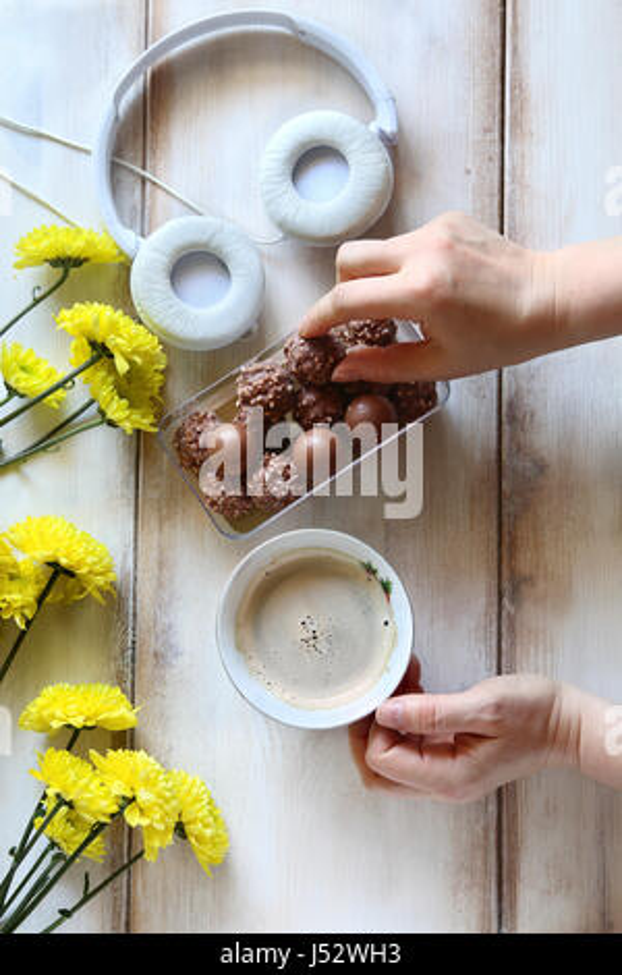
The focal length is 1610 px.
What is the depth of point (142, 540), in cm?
84.4
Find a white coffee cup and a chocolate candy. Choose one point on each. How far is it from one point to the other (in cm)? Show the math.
White coffee cup: pixel (260, 687), depth ≈ 80.9 cm
Chocolate candy: pixel (193, 440), depth ≈ 80.8 cm
Offset across the image ≈ 12.9 cm
Depth offset = 80.9 - 80.8 = 0.1 cm
Straight-line distance = √(offset across the image² + depth offset²) = √(12.9² + 0.1²) = 12.9 cm
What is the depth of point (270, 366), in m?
0.81
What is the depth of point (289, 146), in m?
0.82
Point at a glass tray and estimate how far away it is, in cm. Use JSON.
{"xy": [227, 413], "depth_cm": 81.7}
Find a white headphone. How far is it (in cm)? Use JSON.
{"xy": [276, 189], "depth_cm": 81.5}
